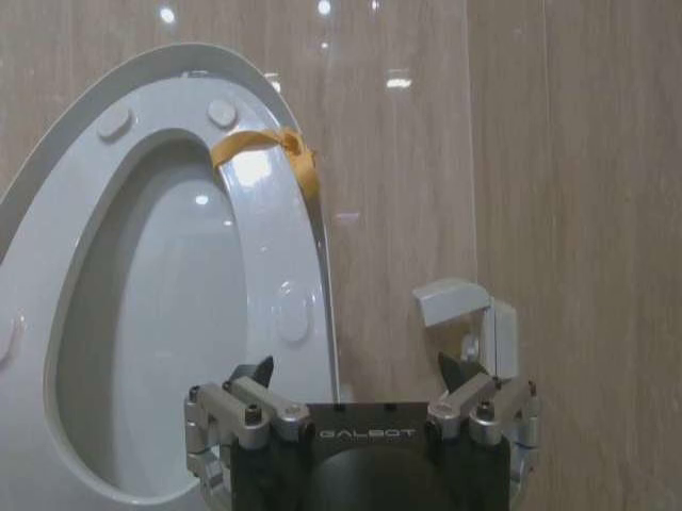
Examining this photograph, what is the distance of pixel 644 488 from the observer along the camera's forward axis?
332mm

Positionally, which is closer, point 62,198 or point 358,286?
point 62,198

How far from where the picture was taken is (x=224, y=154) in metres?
0.384

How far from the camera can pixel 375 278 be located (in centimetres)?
64.7

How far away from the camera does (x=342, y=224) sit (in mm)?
656

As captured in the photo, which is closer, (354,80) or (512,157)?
(512,157)

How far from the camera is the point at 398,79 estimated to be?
66.8cm

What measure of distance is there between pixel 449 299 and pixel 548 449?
0.690ft

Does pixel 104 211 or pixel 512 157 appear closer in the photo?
pixel 104 211

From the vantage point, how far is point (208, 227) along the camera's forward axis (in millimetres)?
421

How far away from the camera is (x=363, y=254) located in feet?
2.135

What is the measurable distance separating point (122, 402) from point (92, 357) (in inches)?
2.00

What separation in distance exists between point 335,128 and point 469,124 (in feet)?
0.838

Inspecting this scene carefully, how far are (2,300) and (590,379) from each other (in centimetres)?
63.6

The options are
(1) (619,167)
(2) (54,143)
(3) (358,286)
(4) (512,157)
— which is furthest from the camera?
(3) (358,286)

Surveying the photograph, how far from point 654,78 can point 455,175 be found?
0.347 metres

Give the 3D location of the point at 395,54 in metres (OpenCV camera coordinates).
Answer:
(0.098, -0.305, 0.671)

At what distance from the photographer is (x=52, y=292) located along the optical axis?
35.9 centimetres

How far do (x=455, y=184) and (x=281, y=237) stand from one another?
1.356 ft

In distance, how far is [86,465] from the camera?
1.150 ft

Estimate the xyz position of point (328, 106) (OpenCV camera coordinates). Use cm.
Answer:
(-3.2, -22.8, 67.1)

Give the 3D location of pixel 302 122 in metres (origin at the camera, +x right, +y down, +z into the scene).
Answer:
(-0.084, -0.205, 0.673)

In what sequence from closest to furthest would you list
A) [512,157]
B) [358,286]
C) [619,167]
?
[619,167] → [512,157] → [358,286]
